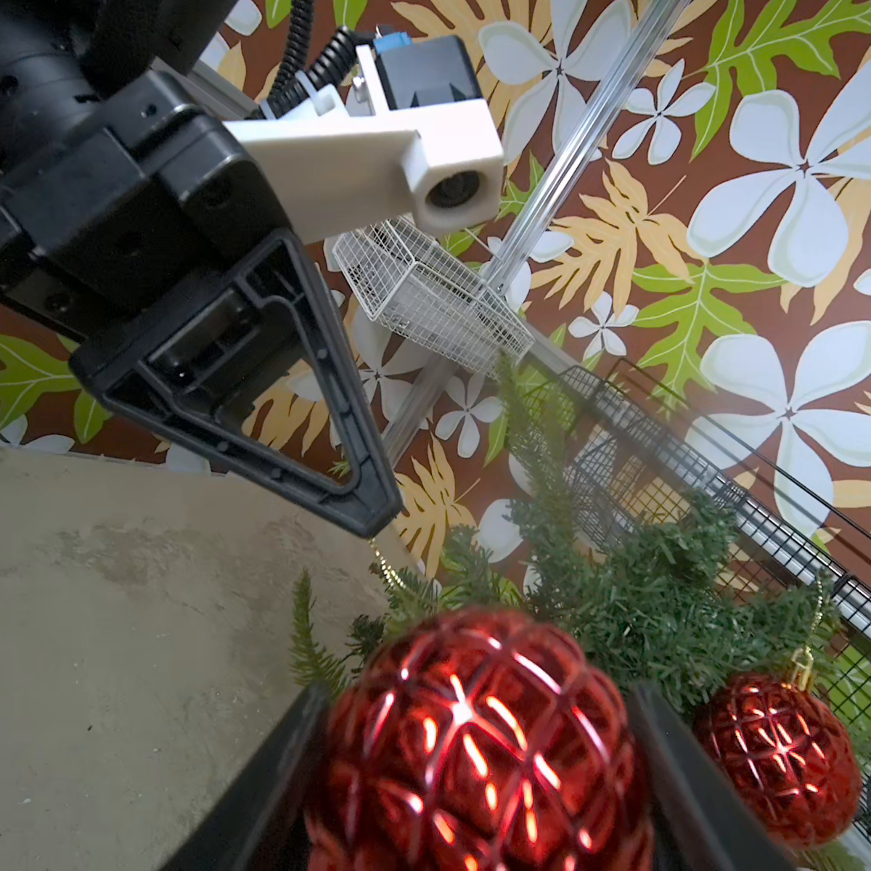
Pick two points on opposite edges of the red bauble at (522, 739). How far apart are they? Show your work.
Physical size ≈ 4.5 cm
Endpoints: (328, 739), (632, 739)
Apparent size = 632 - 328 = 304 px
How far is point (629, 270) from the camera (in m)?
0.69
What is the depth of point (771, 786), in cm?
17.0
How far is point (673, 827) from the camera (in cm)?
6.1
